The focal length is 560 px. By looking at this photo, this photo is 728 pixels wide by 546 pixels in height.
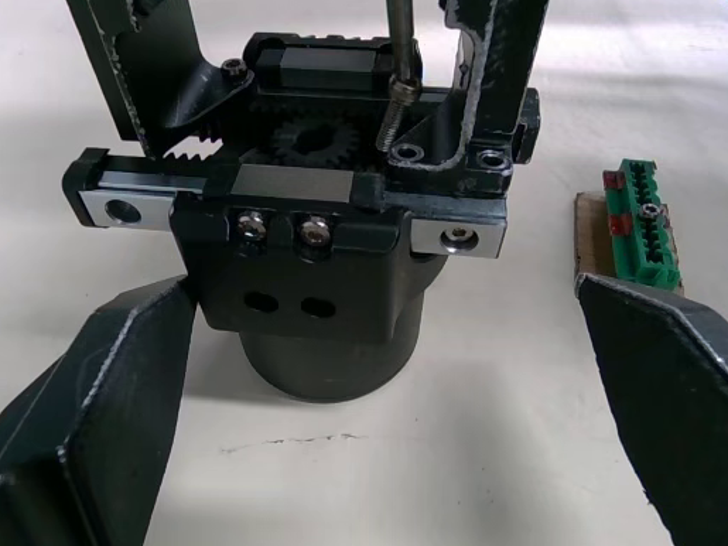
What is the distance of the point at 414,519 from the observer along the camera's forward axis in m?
0.117

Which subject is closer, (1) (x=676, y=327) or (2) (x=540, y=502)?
(1) (x=676, y=327)

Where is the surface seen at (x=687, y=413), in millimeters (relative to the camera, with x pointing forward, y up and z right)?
(72, -18, 41)

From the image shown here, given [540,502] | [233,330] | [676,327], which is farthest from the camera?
[540,502]

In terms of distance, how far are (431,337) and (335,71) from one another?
71 mm

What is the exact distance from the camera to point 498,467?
4.86 inches

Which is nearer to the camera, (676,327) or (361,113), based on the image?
(676,327)

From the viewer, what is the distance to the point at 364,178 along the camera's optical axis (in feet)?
0.285

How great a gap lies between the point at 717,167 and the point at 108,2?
7.43 inches

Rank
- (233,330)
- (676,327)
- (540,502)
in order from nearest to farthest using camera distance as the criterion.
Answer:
(676,327)
(233,330)
(540,502)

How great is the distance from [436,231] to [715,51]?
21.3cm

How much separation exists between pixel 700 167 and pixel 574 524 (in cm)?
13.0

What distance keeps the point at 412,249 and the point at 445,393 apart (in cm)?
5.4

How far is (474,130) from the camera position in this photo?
87 mm

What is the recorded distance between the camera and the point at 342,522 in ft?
0.382

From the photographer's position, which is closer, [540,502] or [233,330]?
[233,330]

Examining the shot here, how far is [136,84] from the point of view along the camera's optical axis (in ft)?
0.277

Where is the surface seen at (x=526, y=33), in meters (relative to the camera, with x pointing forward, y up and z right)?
(0.074, 0.032, 0.022)

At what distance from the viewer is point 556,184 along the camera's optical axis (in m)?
0.181

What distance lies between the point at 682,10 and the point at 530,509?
0.243m

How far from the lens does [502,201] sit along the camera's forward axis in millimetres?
90

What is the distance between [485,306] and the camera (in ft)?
0.495

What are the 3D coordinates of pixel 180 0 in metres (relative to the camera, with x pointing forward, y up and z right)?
(0.093, 0.047, -0.031)
